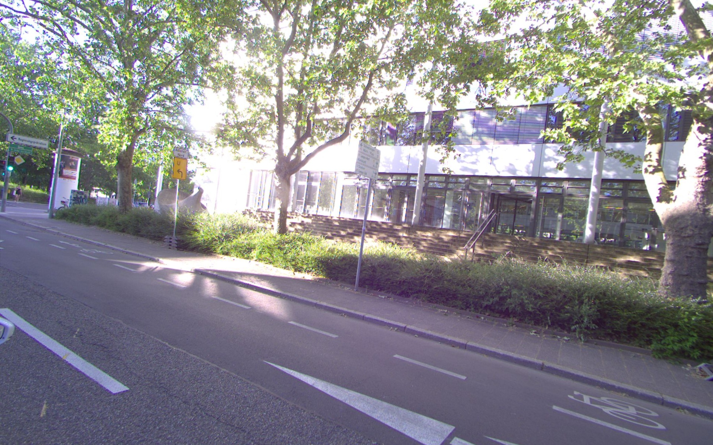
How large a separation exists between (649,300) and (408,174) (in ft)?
57.2

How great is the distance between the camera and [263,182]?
32171mm

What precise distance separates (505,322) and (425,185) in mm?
15764

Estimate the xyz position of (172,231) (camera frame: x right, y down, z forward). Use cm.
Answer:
(-702, -4, 1390)

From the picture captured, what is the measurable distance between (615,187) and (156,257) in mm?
23793

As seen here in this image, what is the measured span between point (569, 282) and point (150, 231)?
14419 mm

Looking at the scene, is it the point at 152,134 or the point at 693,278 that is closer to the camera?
the point at 693,278

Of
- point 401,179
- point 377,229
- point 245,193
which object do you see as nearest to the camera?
point 377,229

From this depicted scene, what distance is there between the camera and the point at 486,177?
2072 cm

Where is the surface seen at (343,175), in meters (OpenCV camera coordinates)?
(-1.08, -4.05, 26.80)

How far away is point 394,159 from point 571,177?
10035 millimetres

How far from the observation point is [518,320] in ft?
24.6

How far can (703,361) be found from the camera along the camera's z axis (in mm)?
5998

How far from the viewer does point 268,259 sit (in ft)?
36.8

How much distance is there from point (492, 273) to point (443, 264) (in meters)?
1.27

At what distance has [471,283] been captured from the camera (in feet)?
27.8

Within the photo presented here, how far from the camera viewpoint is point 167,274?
8.82 m

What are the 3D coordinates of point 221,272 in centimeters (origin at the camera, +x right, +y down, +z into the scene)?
(-364, 103, 978)

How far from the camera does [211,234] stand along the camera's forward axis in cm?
1260

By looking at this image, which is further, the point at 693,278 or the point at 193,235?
the point at 193,235

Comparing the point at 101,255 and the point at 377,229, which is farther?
the point at 377,229

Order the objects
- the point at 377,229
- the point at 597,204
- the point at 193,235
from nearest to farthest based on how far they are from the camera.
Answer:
the point at 193,235
the point at 597,204
the point at 377,229

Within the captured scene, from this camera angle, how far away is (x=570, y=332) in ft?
23.2
